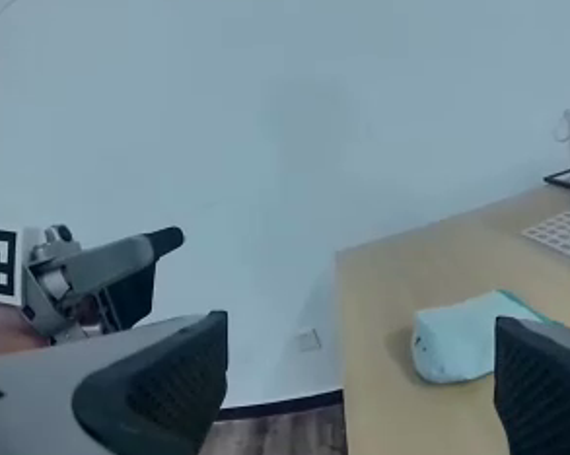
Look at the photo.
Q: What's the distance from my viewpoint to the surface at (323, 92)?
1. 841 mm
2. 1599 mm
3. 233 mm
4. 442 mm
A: 1
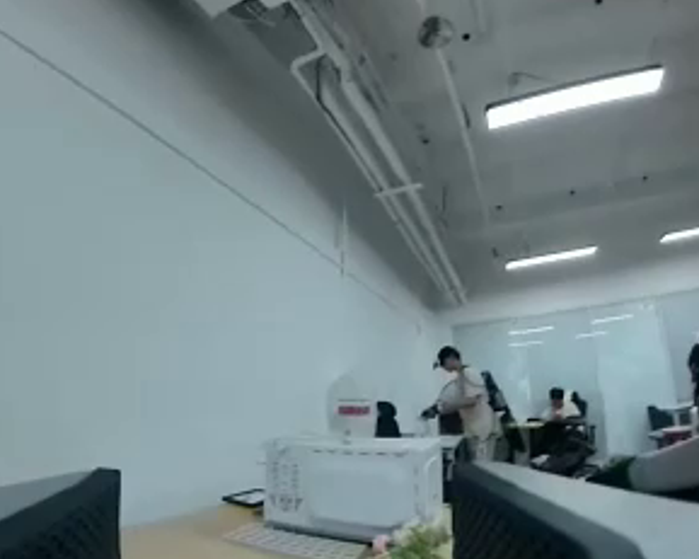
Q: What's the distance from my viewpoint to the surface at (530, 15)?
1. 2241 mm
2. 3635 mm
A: 1
